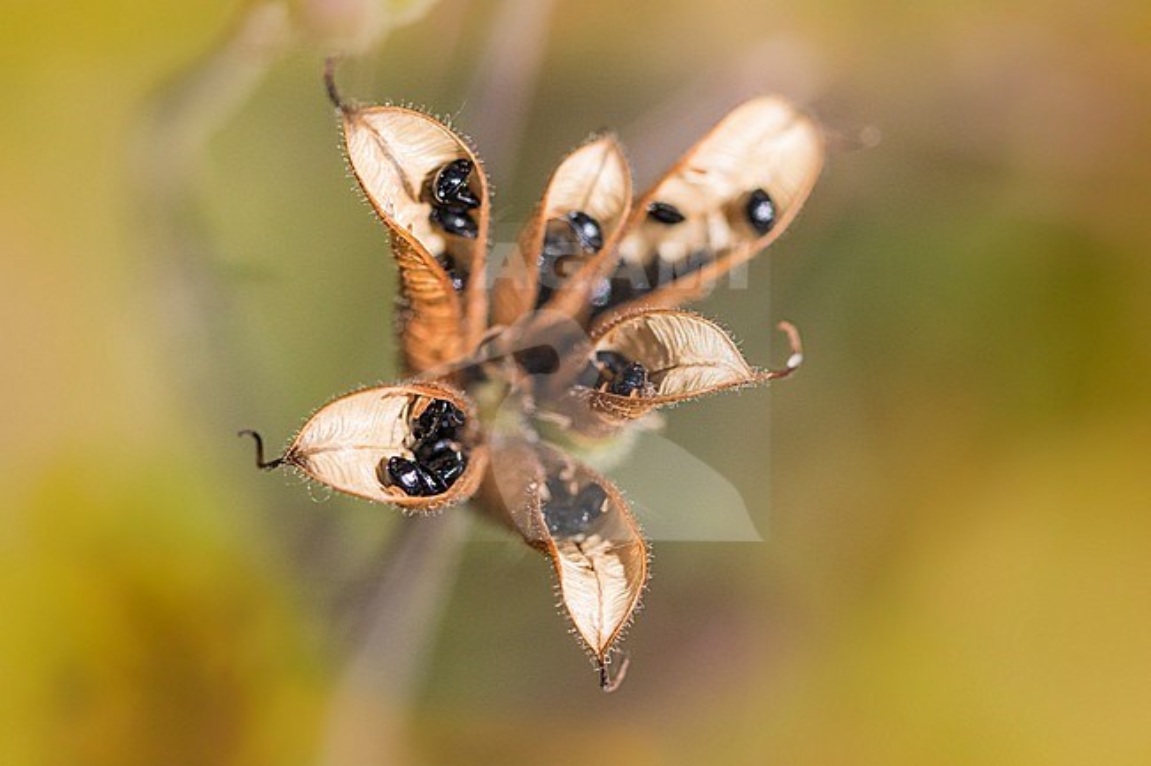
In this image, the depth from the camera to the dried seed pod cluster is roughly 0.095 m.
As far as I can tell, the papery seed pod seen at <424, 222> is 0.092 m from the camera.
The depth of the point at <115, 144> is 0.097 m.
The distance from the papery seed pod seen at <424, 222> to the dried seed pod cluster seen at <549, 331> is 0.008 m.
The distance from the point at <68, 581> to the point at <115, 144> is 0.022 m.
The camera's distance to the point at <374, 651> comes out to 0.101 m.
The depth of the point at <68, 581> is 0.093 m.
